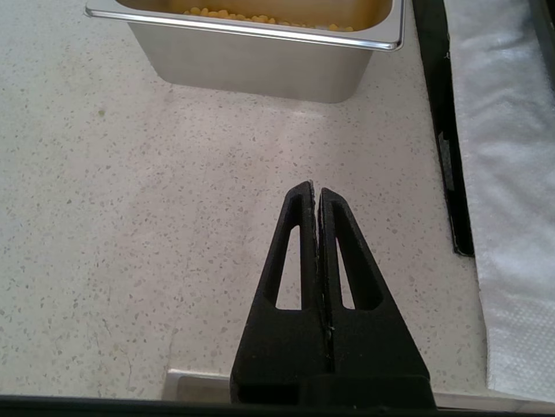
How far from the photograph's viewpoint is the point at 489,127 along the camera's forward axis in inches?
12.91

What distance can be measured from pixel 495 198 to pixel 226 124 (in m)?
0.23

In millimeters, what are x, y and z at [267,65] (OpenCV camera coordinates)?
(-8, -117, 308)

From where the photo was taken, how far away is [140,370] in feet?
0.79

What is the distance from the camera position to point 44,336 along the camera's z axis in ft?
0.83

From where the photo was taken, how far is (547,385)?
0.23m

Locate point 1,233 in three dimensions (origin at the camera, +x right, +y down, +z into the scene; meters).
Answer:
(-0.214, 0.019, 0.286)

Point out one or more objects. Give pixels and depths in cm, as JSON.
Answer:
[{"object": "steel tray", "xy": [262, 64], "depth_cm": 30.7}]

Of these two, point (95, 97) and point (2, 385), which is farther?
point (95, 97)

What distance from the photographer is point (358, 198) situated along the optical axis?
0.974 feet

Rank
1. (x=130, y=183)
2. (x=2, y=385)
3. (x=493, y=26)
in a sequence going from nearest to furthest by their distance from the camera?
(x=2, y=385) → (x=130, y=183) → (x=493, y=26)

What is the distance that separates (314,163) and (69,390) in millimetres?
240

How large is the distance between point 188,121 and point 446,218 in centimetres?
23.1

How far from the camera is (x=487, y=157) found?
312mm

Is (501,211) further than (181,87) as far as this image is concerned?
No

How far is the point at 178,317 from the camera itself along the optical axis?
0.841ft

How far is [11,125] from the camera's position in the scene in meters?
0.33

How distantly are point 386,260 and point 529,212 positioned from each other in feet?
0.39
